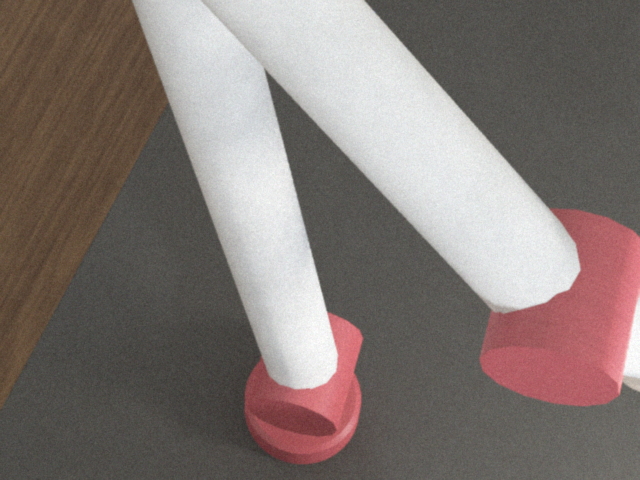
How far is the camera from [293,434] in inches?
49.72

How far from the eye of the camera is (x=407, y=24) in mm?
1454

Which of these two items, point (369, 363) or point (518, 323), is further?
point (369, 363)

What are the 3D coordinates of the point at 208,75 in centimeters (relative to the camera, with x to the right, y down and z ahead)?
(-5.4, -8.0, 80.7)

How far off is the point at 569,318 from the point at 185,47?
22.0cm

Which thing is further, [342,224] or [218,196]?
[342,224]

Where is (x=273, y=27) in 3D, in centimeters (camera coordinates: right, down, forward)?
(-2.0, -9.0, 70.7)

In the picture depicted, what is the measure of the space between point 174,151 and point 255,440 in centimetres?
26.3

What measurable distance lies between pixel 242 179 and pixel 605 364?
0.236m

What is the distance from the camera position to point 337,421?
3.949 feet

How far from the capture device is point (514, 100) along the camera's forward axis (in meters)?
1.427

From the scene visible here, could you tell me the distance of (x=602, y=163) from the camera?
55.34 inches

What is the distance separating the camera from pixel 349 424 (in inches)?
49.95

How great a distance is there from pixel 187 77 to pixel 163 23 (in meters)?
0.046

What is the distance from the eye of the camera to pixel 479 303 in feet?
4.429

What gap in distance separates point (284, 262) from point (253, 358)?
329 mm

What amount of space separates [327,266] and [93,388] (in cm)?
21.3

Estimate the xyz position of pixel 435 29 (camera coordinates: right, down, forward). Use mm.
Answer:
(101, -184, 1453)

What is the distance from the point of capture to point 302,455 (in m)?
1.265

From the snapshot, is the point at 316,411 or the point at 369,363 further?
the point at 369,363

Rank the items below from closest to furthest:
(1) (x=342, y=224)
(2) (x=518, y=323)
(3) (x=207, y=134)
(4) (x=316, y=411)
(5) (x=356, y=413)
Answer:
(2) (x=518, y=323)
(3) (x=207, y=134)
(4) (x=316, y=411)
(5) (x=356, y=413)
(1) (x=342, y=224)

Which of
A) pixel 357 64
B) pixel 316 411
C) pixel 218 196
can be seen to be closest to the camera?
pixel 357 64

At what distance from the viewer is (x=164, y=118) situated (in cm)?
140.8
